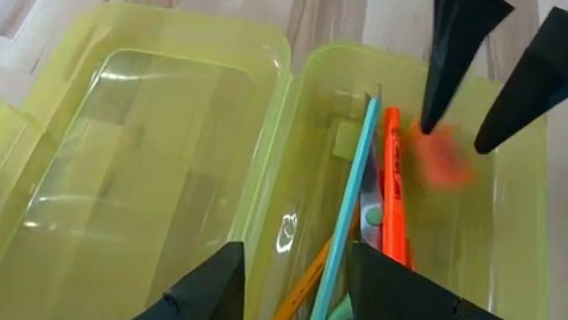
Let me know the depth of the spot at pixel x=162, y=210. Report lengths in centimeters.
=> 23.0 cm
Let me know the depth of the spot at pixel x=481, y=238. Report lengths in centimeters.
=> 24.6 cm
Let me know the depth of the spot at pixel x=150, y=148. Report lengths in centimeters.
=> 24.6 cm
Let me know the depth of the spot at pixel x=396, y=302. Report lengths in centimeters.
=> 7.6 cm
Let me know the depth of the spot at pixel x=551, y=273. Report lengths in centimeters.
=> 24.2 cm
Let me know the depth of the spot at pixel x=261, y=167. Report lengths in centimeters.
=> 25.0 cm
